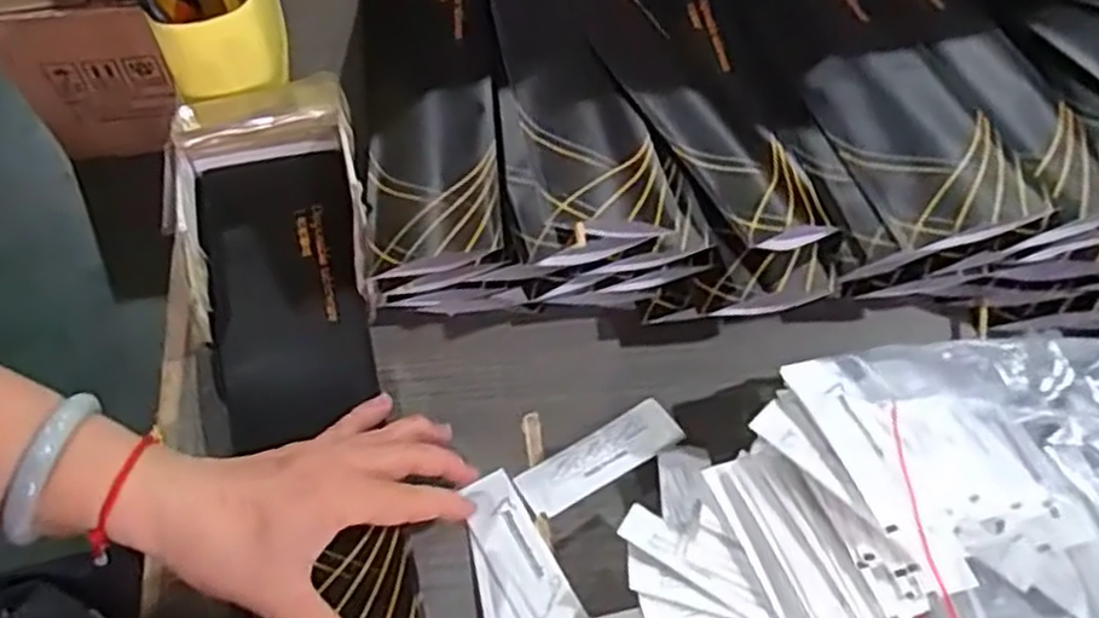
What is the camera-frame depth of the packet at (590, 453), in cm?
46.2
